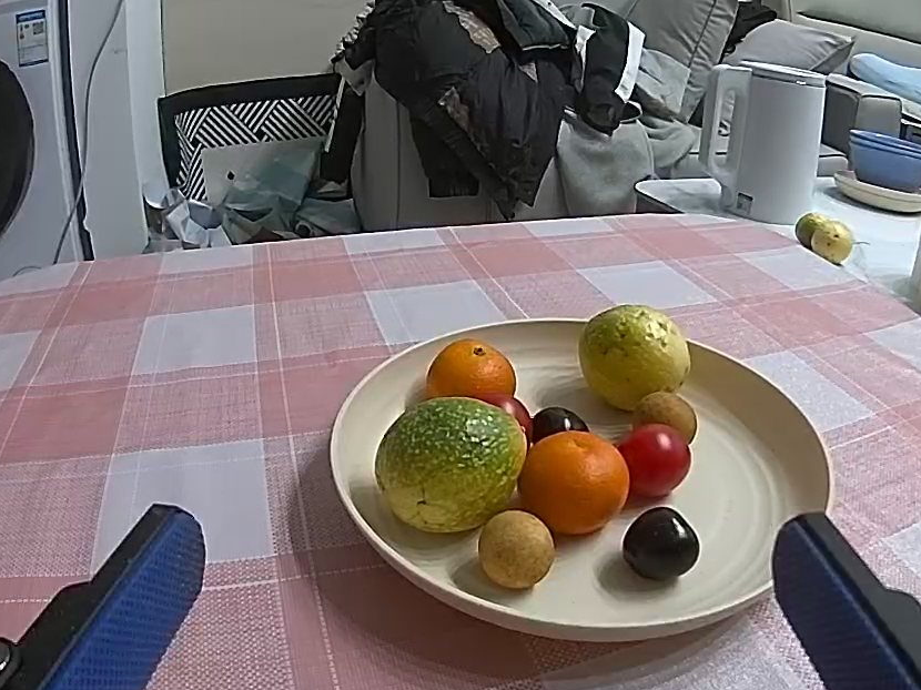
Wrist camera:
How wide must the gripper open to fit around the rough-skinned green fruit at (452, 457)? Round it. 0.06 metres
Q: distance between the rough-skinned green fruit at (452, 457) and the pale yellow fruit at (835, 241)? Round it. 0.88 metres
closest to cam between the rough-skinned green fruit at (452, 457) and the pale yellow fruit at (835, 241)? The rough-skinned green fruit
